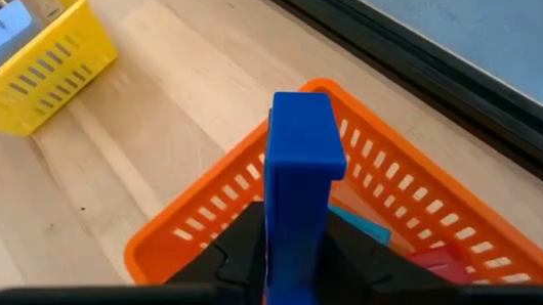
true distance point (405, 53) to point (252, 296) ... 168 mm.
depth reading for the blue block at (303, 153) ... 70 mm.
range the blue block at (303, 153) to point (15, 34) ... 207 mm.
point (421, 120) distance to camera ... 187 mm.
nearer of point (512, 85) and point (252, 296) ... Point (252, 296).
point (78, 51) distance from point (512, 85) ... 258 mm.
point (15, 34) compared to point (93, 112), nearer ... Point (15, 34).
